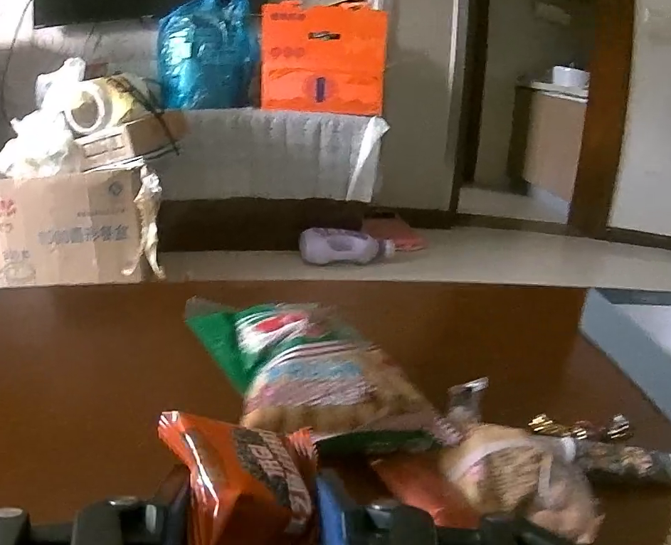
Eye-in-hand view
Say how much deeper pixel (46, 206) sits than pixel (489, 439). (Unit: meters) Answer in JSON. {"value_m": 1.07}
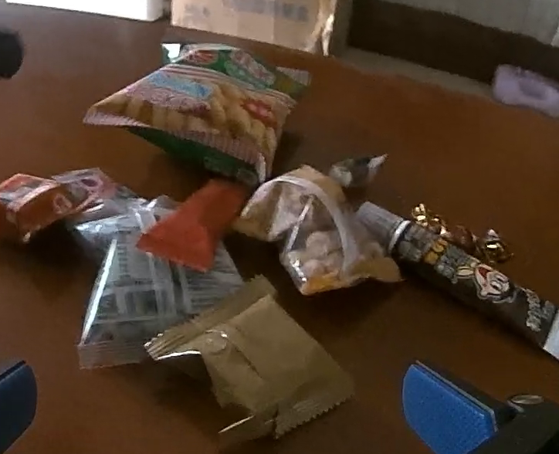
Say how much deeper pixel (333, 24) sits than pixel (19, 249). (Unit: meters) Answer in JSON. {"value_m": 1.17}
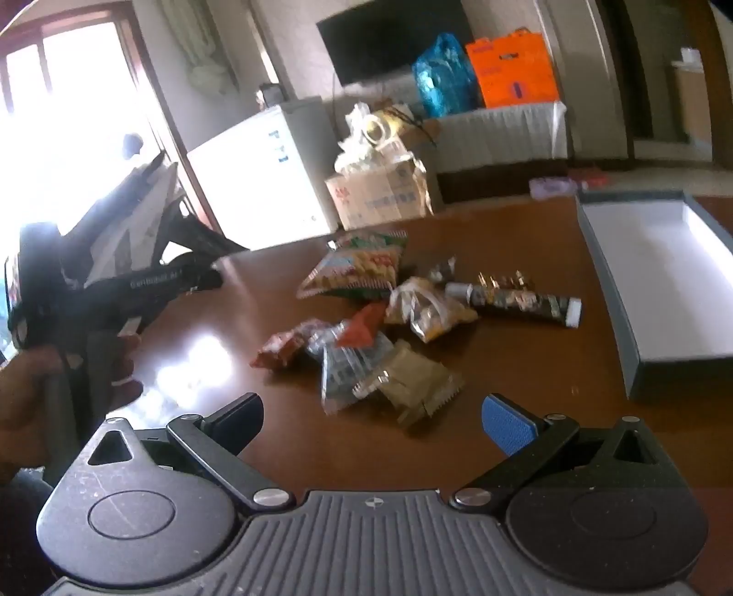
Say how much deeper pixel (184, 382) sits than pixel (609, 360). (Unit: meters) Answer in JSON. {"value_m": 0.17}
